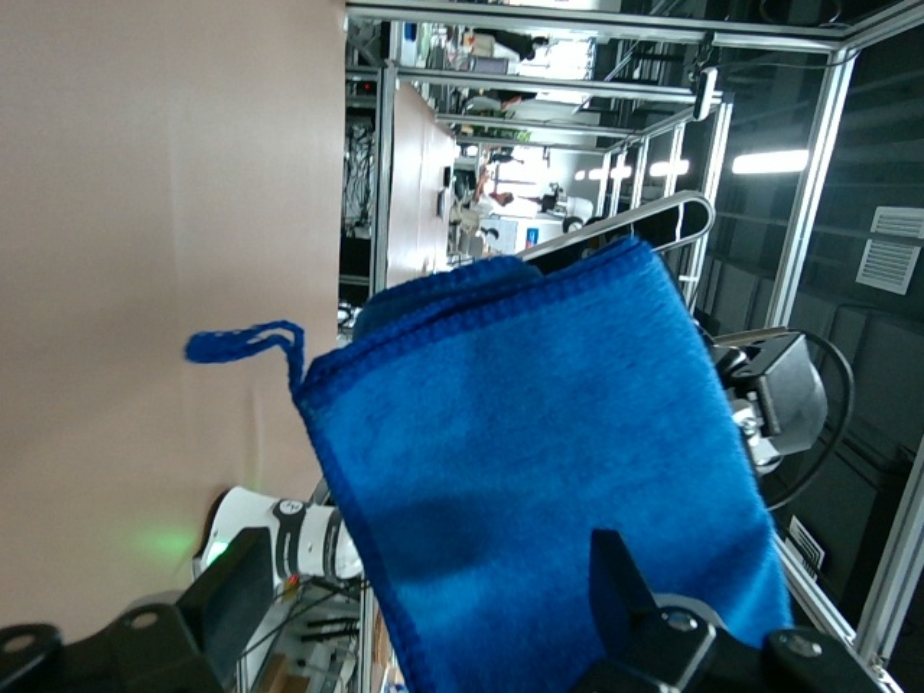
[INFO] the towel near (x=534, y=462) offset left or right: 30 millimeters right
[INFO] the towel near (x=534, y=462) height off gripper centerline, wrist view: 31 millimeters up
